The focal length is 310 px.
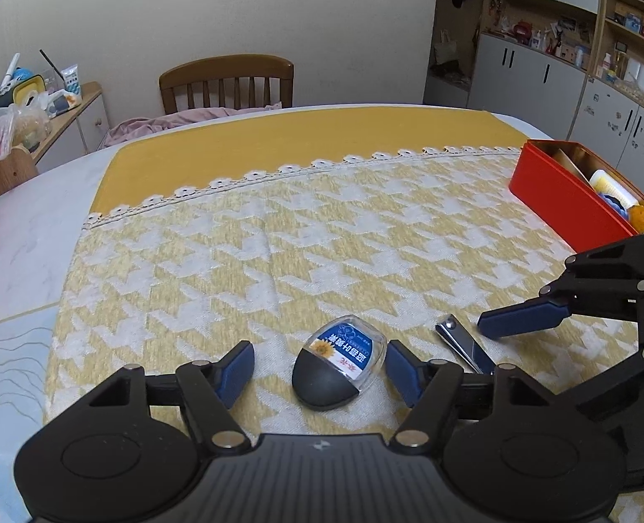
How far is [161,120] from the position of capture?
0.740 meters

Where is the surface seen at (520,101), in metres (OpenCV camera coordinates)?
(1.465, -1.200, 1.757)

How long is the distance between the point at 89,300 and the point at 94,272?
3.0 centimetres

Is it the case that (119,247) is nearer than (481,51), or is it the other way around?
(119,247)

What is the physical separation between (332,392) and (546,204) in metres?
0.289

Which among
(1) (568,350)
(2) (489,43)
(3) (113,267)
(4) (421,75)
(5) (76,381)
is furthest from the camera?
(2) (489,43)

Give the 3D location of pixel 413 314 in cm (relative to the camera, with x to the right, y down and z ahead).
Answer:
(5.7, 3.3, 18.6)

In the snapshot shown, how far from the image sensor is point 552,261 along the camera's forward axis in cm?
22.7

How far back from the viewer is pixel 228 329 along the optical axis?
0.174 meters

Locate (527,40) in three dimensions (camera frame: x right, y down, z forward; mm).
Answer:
(1642, -1795, 1622)

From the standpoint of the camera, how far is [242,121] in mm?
401

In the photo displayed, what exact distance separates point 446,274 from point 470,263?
27 millimetres

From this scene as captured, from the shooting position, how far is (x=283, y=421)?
0.138 metres

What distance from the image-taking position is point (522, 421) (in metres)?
0.054

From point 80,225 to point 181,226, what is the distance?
5.01 inches

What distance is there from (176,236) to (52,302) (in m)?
0.123

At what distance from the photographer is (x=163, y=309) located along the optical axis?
0.594 feet

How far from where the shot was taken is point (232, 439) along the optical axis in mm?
56

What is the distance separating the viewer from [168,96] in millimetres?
844

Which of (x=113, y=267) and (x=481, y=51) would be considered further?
(x=481, y=51)

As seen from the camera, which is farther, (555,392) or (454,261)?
(454,261)

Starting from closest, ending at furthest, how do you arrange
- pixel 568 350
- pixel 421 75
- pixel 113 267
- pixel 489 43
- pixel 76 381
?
pixel 76 381, pixel 568 350, pixel 113 267, pixel 421 75, pixel 489 43

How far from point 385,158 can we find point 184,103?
888 millimetres
